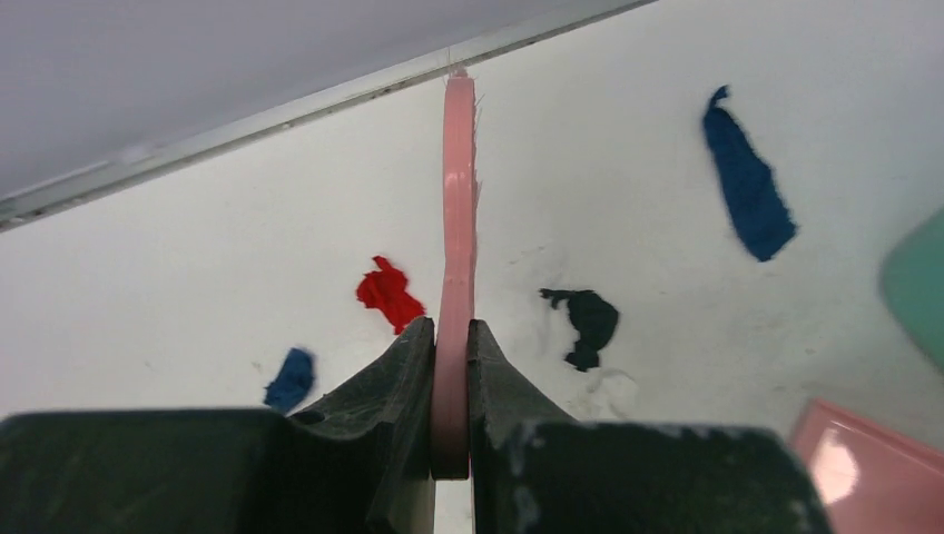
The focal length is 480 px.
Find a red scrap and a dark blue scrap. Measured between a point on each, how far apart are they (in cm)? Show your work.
Red scrap: at (382, 289), depth ≈ 44.7 cm
Dark blue scrap: at (765, 228), depth ≈ 42.3 cm
Gap in the image plane ≈ 34.7 cm
Depth gap = 44.7 - 42.3 = 2.4 cm
Total distance = √(gap in the image plane² + depth gap²) = √(34.7² + 2.4²) = 34.8 cm
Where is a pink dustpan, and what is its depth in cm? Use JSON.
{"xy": [876, 472], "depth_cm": 39.4}
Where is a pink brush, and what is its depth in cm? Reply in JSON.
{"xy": [460, 188], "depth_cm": 15.6}
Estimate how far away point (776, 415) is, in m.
0.408
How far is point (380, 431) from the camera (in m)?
0.065
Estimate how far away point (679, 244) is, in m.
0.439
